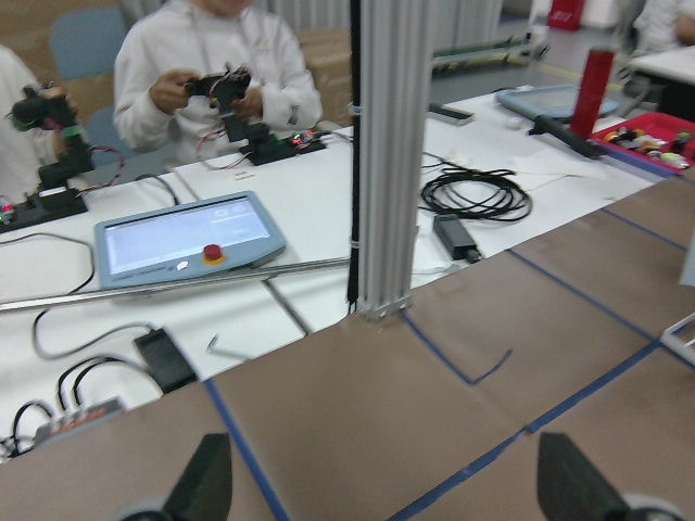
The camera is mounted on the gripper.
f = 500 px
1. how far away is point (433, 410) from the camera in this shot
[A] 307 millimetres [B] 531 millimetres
[B] 531 millimetres
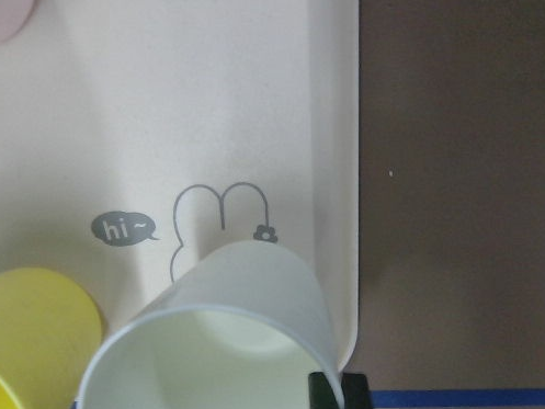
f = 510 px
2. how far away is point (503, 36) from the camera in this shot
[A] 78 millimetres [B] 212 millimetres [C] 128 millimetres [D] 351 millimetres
[B] 212 millimetres
